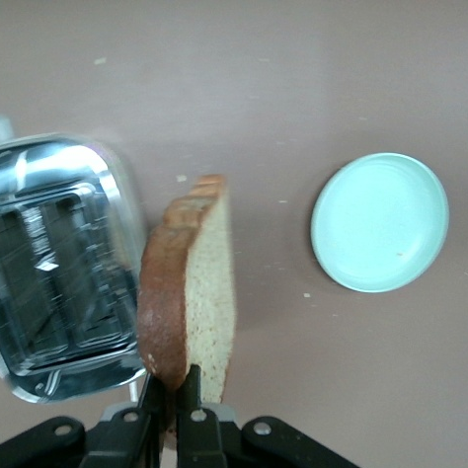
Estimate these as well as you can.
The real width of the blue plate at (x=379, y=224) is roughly 20.0 cm.
